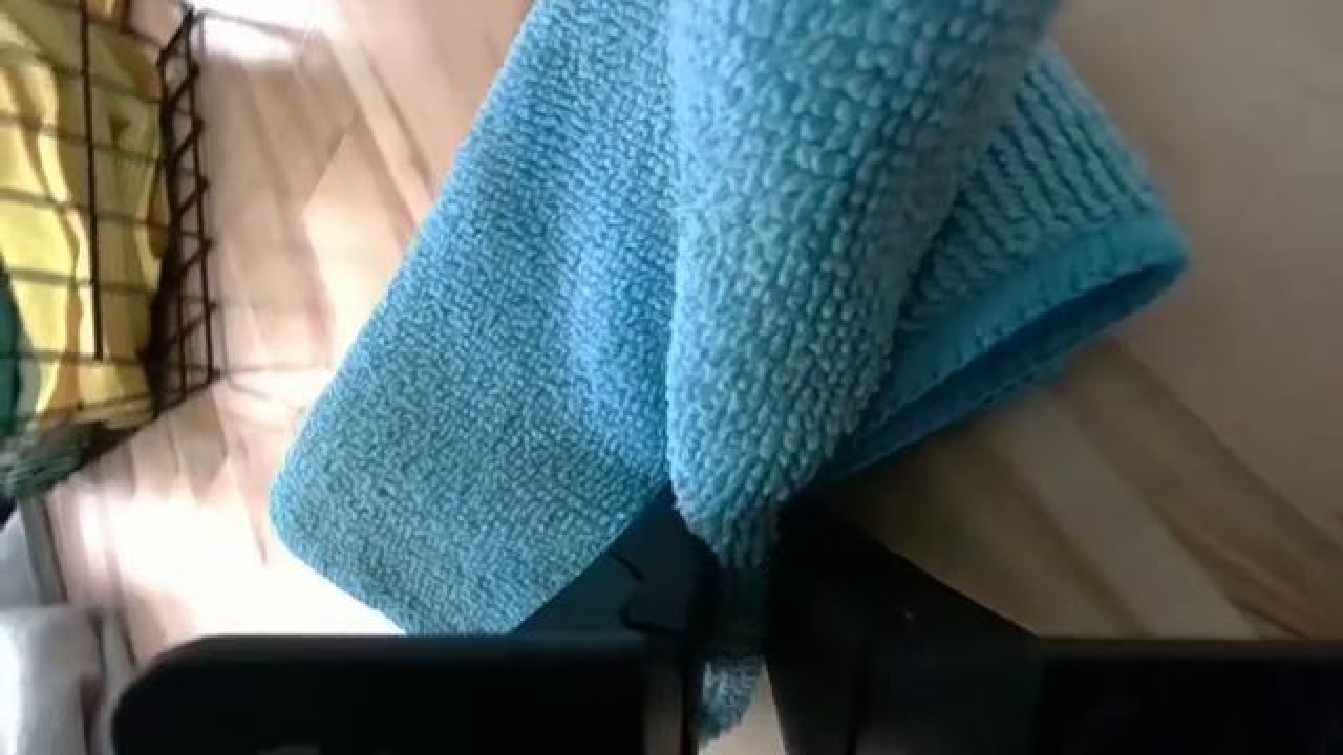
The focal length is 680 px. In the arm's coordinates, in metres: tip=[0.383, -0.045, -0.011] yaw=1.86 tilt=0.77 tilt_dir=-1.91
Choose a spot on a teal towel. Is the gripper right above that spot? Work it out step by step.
Teal towel: at (693, 315)
Spot straight below the gripper: (754, 499)
Offset right in the picture ~ 0.014 m (measured in the arm's xy plane; from this camera angle, the point appears left of the landing spot)
Offset up in the picture ~ 0.025 m
Picture right, in the arm's axes = (cos(yaw), sin(yaw)) = (cos(1.86), sin(1.86)) = (-0.285, 0.958)
Picture up, in the arm's axes = (-sin(yaw), cos(yaw)) = (-0.958, -0.285)
Move = offset right * picture right + offset up * picture up = 0.014 * (-0.285, 0.958) + 0.025 * (-0.958, -0.285) = (-0.028, 0.006) m
Goal = tip + move = (0.383, -0.045) + (-0.028, 0.006) = (0.355, -0.039) m
Distance to move = sqrt((-0.028)**2 + 0.006**2) = 0.029 m
Lined up (within 0.02 m)? 0.029 >= 0.02, so no
